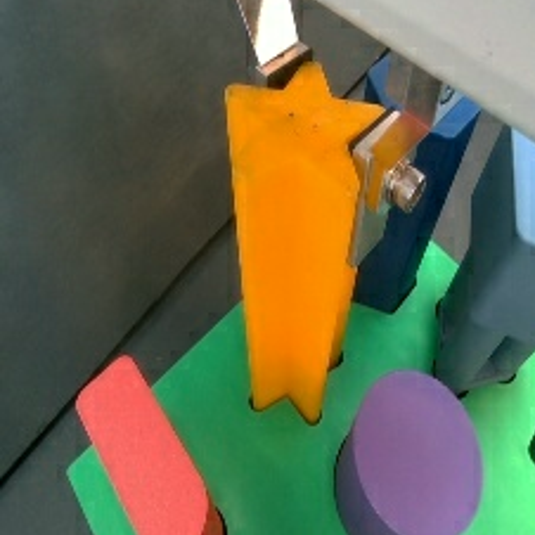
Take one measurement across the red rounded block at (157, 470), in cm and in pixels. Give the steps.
Physical size: about 2.7 cm
Edge pixels: (117, 492), (188, 455)
Apparent size = sqrt((188 - 117)^2 + (492 - 455)^2) = 80 px
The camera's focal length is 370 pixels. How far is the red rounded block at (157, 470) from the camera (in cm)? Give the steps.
Distance = focal length * physical size / apparent size = 370 * 2.7 / 80 = 12.5 cm
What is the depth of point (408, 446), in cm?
13.2
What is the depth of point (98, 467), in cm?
17.7
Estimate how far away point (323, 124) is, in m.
0.121
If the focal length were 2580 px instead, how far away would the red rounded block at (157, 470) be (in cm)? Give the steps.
Distance = focal length * physical size / apparent size = 2580 * 2.7 / 80 = 87.1 cm
